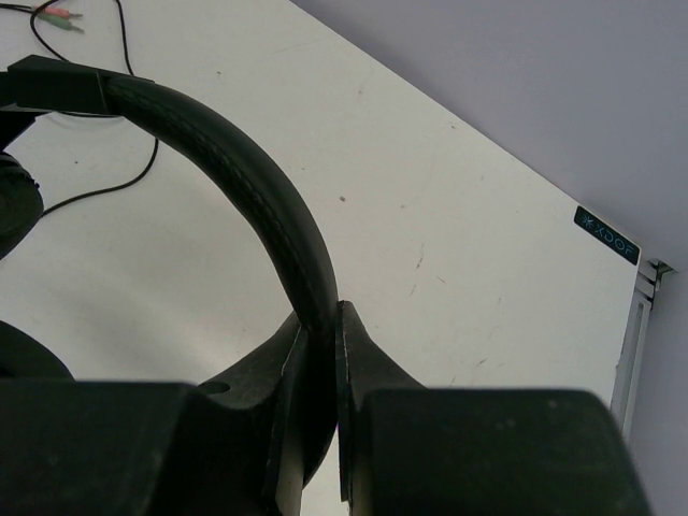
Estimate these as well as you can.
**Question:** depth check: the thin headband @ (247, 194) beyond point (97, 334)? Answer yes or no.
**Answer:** no

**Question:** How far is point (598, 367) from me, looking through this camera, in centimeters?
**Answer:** Depth: 49.8 cm.

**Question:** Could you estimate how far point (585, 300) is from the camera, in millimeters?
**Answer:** It's roughly 528 mm from the lens.

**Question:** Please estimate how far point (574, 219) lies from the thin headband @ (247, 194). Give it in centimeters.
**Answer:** Roughly 58.1 cm.

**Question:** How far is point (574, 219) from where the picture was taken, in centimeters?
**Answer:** Close to 57.4 cm.

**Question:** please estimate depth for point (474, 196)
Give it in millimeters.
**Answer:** It's 535 mm away.

